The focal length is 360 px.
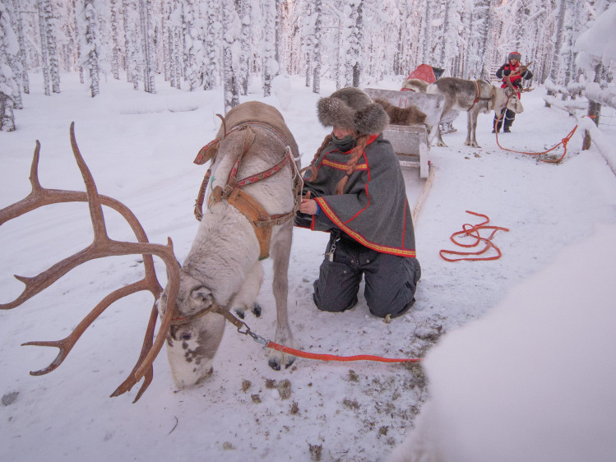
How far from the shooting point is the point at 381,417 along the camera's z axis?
2.24 m

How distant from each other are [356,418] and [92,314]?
1679 millimetres

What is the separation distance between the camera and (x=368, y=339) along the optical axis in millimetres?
2948

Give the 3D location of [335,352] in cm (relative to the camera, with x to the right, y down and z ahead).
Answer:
(22, 96, 285)

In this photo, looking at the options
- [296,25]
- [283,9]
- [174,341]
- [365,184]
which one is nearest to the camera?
[174,341]

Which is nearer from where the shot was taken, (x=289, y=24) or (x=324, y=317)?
(x=324, y=317)

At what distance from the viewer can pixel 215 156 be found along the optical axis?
315cm

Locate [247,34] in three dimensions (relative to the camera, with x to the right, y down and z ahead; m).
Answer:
(-2.64, -8.60, 15.93)

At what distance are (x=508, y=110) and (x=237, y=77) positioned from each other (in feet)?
31.3

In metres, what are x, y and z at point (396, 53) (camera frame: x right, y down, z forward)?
(12.23, -24.42, 49.03)

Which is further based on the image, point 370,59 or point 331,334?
point 370,59

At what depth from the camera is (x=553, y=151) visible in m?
8.89

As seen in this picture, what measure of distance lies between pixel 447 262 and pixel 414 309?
108 centimetres

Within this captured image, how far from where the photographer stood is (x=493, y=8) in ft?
92.5

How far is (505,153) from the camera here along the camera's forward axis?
8.98 meters

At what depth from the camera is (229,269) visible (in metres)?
2.30

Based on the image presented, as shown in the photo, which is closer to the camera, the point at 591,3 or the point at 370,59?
the point at 591,3

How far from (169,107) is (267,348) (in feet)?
50.7

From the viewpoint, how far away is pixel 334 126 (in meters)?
3.03

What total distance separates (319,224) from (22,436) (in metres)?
2.40

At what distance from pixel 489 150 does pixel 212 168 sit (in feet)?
28.0

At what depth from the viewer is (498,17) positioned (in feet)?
137

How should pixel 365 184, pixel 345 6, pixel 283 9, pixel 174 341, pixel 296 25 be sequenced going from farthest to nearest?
pixel 283 9, pixel 296 25, pixel 345 6, pixel 365 184, pixel 174 341
